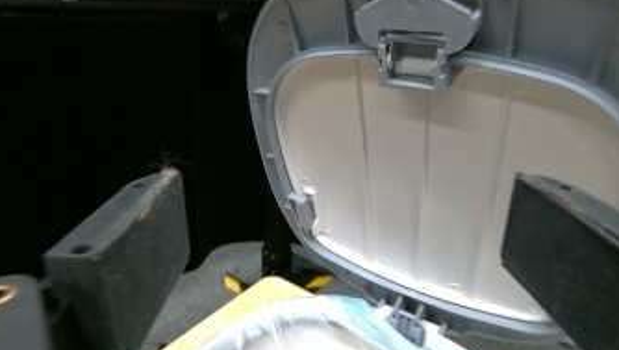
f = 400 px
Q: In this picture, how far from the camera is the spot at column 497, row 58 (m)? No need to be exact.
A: 0.15 m
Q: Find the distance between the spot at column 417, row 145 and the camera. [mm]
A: 196 mm
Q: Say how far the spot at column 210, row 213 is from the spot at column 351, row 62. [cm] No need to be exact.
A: 101 cm
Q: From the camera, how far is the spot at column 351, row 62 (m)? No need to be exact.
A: 0.19 m
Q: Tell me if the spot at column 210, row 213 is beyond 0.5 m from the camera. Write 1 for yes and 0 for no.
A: 1
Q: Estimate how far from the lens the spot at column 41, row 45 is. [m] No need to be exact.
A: 0.75 m
